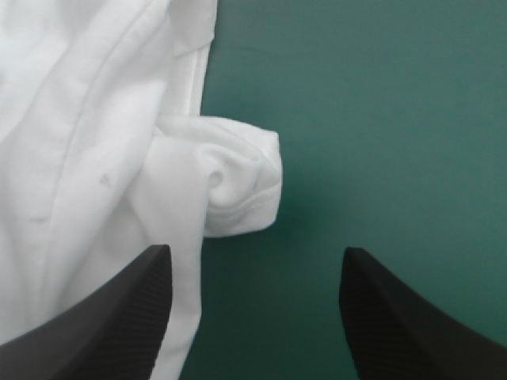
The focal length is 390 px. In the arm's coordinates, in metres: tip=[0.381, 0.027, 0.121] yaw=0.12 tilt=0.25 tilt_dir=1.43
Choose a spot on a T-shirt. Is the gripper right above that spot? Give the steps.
T-shirt: pixel (238, 178)
Where the gripper would land: (248, 235)
Error right in the image: about -0.006 m
Error up in the image: about 0.027 m
Image right, in the arm's axes = (cos(yaw), sin(yaw)) = (cos(0.12), sin(0.12)) = (0.993, 0.120)
Image up, in the arm's axes = (-sin(yaw), cos(yaw)) = (-0.120, 0.993)
Move = error right * image right + error up * image up = -0.006 * (0.993, 0.120) + 0.027 * (-0.120, 0.993) = (-0.009, 0.026) m
Goal = tip + move = (0.381, 0.027) + (-0.009, 0.026) = (0.372, 0.053) m
Length of the move = sqrt((-0.009)^2 + 0.026^2) = 0.028 m
Lined up (within 0.02 m)? 0.028 >= 0.02, so no
